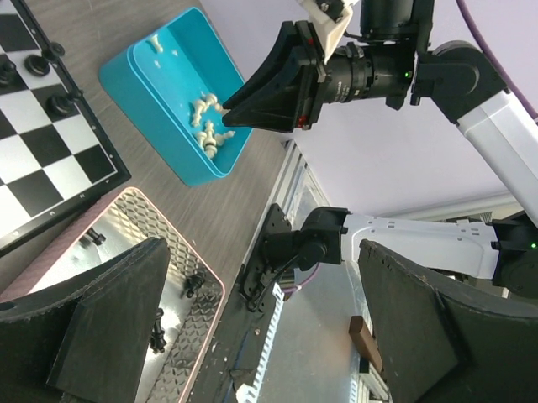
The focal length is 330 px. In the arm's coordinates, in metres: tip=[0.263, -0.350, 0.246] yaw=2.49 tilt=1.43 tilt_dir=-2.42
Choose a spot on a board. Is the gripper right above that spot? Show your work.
Board: at (60, 163)
Spot straight below the gripper: (29, 295)
Gap right in the image ≈ -0.014 m (measured parallel to the ground, though from here the point appears right of the landing spot)
Gap up in the image ≈ 0.112 m
Image right, in the arm's axes = (cos(yaw), sin(yaw)) = (cos(2.49), sin(2.49)) = (-0.795, 0.606)
Image up, in the arm's axes = (-sin(yaw), cos(yaw)) = (-0.606, -0.795)
Move = gap right × image right + gap up × image up = -0.014 × (-0.795, 0.606) + 0.112 × (-0.606, -0.795) = (-0.057, -0.098) m
New position = tip + move = (0.263, -0.350) + (-0.057, -0.098) = (0.206, -0.448) m
Distance to move = √((-0.057)² + (-0.098)²) = 0.113 m
Lined up (within 0.02 m)? 0.113 ≥ 0.02, so no
